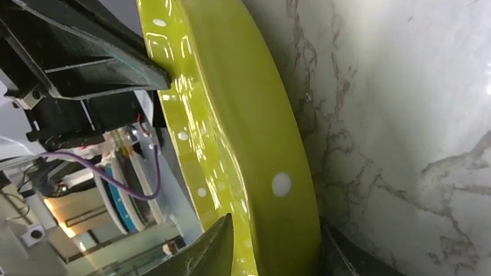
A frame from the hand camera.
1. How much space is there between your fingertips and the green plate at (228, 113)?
0.06 m.
